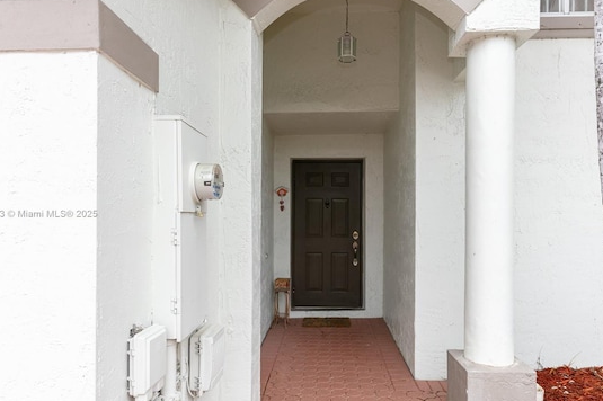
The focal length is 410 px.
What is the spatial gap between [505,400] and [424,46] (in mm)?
3033

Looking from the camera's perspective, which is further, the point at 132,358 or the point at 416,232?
the point at 416,232

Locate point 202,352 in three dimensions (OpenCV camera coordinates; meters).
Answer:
(-0.55, 0.84, 2.26)

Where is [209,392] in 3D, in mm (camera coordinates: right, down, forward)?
(-596, 1244, 2643)

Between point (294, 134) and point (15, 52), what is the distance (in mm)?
4456

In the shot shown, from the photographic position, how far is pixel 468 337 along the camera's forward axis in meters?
2.89

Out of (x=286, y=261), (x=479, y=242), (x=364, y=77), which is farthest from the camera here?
(x=286, y=261)

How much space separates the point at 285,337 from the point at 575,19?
14.8 feet

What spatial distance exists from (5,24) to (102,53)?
0.34m

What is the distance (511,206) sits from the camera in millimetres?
2804

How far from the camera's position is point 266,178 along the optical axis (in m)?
5.40

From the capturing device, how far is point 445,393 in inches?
136

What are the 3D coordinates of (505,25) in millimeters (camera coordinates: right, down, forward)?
(1361, -1166, 2746)

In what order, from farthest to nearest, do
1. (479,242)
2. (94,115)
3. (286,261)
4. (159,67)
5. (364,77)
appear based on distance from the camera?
(286,261) > (364,77) > (479,242) > (159,67) > (94,115)

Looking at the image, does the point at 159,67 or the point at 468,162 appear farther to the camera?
the point at 468,162

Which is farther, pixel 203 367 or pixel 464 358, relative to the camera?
pixel 464 358

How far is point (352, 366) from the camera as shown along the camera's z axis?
4035 mm

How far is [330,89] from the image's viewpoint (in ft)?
16.1

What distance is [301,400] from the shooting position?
11.0 ft

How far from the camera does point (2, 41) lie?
1.53m

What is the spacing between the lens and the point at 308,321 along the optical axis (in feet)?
18.4

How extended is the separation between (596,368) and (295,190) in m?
4.05

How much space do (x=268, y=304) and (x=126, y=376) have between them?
3.69 m
